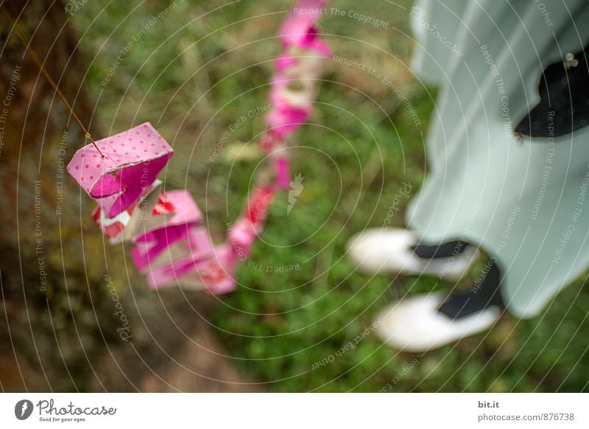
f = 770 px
Which one is closer up, pixel [449, 4] or pixel [298, 365]? pixel [449, 4]
How far into the scene is the white sneaker @ [403, 256], counting from the camera? [m] ~1.44 metres
Camera-to-pixel [515, 289] range? [m] ~1.33 metres
